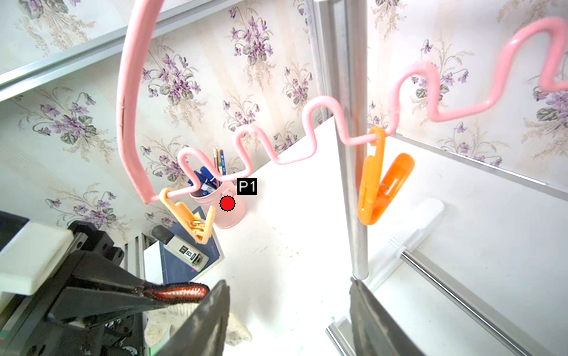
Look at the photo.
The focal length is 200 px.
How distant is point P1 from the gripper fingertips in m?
about 0.391 m
